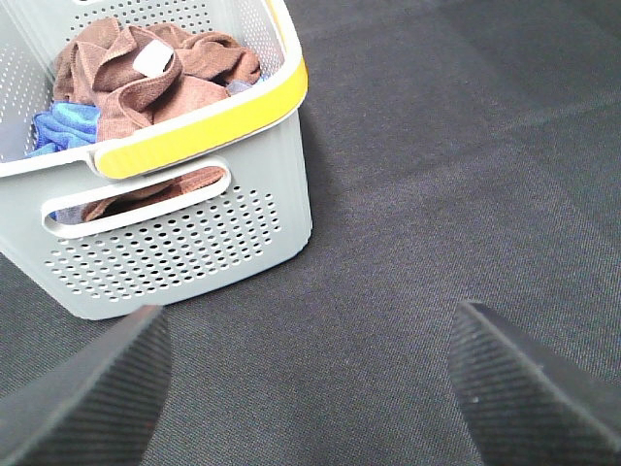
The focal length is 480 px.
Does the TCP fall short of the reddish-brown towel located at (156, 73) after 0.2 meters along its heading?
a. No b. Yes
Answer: b
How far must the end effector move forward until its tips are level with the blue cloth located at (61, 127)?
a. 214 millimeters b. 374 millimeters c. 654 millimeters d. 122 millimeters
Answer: b
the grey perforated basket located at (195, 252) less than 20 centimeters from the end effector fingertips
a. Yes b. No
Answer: b
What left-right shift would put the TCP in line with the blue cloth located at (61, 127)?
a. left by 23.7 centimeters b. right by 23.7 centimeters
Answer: a
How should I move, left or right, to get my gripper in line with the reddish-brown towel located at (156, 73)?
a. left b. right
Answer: a
